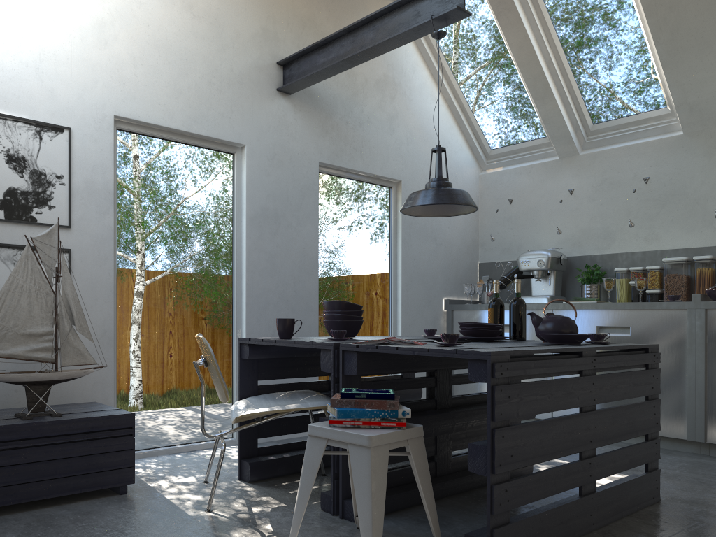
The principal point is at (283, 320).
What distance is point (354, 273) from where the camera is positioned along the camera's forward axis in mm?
5124

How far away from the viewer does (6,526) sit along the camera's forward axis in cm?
260

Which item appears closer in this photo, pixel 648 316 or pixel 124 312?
pixel 124 312

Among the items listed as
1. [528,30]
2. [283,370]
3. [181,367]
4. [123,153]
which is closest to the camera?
[283,370]

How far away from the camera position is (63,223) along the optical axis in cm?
352

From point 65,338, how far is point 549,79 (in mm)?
4346

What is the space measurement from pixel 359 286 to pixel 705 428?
2.63 metres

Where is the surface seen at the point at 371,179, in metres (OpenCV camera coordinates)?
(0.77, -1.21, 5.22)

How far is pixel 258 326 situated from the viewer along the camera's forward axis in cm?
441

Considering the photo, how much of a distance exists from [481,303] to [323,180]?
2.07m

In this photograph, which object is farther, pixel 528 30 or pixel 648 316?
pixel 528 30

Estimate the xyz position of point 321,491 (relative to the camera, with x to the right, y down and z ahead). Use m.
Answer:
(0.19, 0.89, 3.19)

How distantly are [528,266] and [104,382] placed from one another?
12.1ft

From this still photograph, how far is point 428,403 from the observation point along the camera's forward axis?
3.15 meters

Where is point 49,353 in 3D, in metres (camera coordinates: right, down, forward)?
(-1.16, 0.16, 3.04)

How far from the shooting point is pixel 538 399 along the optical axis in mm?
2357

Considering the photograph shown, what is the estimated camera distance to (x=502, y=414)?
7.20ft

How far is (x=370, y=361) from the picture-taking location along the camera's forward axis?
2.75 meters

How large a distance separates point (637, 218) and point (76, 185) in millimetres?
4316

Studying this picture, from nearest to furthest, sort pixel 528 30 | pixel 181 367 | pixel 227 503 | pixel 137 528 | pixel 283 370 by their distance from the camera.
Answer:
pixel 137 528 → pixel 227 503 → pixel 283 370 → pixel 181 367 → pixel 528 30

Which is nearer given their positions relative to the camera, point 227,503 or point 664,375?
point 227,503

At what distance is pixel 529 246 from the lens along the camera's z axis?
18.7 ft

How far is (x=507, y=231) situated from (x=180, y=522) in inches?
176
